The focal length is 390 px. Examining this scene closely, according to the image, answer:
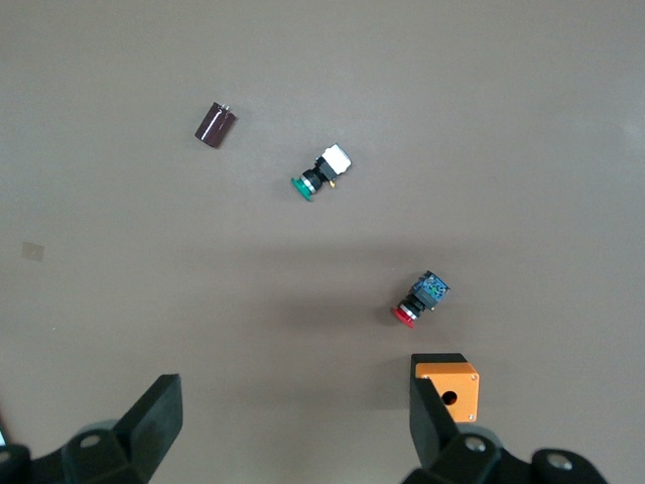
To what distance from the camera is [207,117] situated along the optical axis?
50.0 cm

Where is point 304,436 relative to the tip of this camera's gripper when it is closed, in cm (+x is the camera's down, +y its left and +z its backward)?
(23.6, 2.0, -43.2)

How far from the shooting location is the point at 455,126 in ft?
1.717

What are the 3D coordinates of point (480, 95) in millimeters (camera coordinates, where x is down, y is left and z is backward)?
(-198, -207, -517)

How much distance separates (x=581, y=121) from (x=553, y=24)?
13.1 centimetres

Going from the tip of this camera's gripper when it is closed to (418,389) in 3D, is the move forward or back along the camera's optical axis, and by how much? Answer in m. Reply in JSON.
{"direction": "back", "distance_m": 0.028}

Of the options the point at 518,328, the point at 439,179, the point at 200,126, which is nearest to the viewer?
the point at 200,126

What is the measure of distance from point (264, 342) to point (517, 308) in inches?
14.67

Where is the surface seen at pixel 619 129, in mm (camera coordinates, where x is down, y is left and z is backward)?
(-155, -400, -525)

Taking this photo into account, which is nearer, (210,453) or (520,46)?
(520,46)

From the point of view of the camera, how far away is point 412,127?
52.3 centimetres

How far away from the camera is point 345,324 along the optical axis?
0.568 m

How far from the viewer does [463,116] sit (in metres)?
0.521

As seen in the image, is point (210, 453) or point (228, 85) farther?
point (210, 453)

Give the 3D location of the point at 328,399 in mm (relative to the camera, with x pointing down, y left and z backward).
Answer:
(236, -4, -587)

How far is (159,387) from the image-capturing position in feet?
0.449

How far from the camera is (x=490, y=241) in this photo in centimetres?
54.9

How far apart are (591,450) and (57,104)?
3.045 ft

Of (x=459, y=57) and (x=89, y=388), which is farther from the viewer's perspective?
(x=89, y=388)

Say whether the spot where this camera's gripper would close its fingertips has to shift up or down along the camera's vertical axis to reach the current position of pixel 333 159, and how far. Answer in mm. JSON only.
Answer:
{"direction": "up", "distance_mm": 168}

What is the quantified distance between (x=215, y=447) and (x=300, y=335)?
0.227 m

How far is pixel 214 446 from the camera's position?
0.598 meters

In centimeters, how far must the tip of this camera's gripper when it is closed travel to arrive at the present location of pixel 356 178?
40.2

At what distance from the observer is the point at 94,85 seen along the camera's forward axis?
513 millimetres

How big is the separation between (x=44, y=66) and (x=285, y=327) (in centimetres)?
47.7

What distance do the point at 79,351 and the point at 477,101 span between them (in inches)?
26.34

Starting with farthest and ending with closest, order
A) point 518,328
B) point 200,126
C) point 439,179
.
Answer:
point 518,328 > point 439,179 > point 200,126
